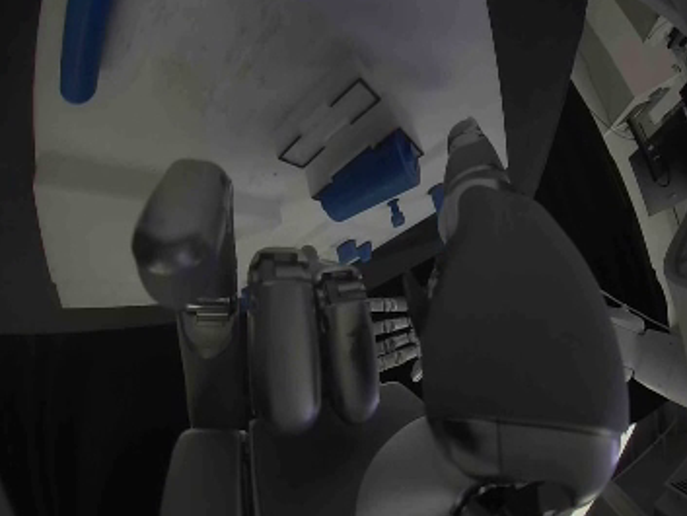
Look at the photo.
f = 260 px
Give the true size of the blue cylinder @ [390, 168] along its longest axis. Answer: 5.9 cm
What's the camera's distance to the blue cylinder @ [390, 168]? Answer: 13.6 cm
